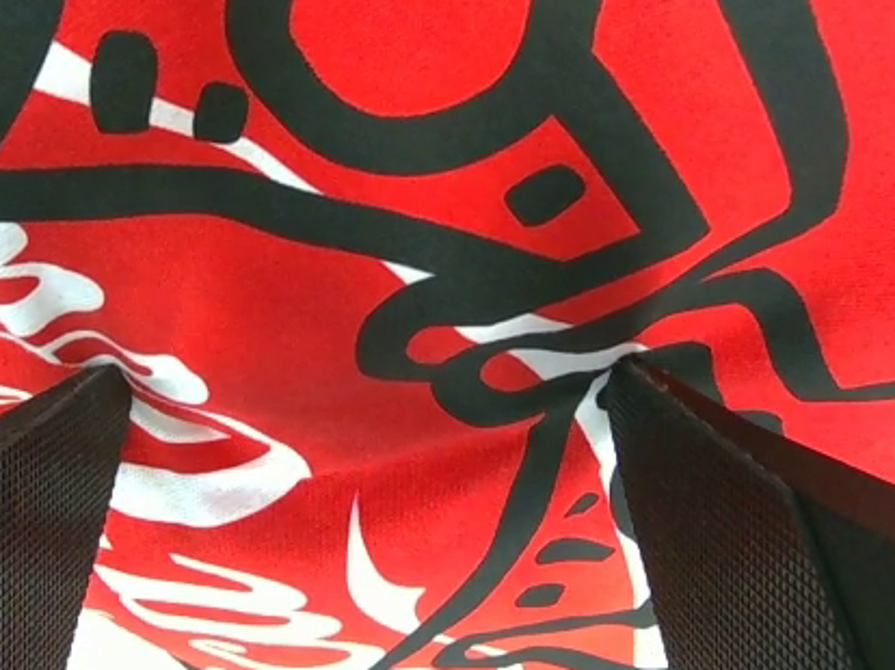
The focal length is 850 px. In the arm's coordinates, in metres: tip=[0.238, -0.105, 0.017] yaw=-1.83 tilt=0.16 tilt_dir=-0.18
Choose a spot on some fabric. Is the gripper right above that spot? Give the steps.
Fabric: pixel (353, 85)
Going straight down, the gripper lands at: (366, 371)
Gap right in the picture ≈ -0.001 m
Gap up in the picture ≈ 0.062 m
Picture right, in the arm's axes = (cos(yaw), sin(yaw)) = (cos(-1.83), sin(-1.83)) = (-0.256, -0.967)
Picture up, in the arm's axes = (-sin(yaw), cos(yaw)) = (0.967, -0.256)
Move = gap right × picture right + gap up × picture up = -0.001 × (-0.256, -0.967) + 0.062 × (0.967, -0.256) = (0.060, -0.015) m
Target = tip + move = (0.238, -0.105) + (0.060, -0.015) = (0.298, -0.120) m
Distance to move = √(0.060² + (-0.015)²) = 0.062 m
Lined up (within 0.02 m)? 0.062 ≥ 0.02, so no
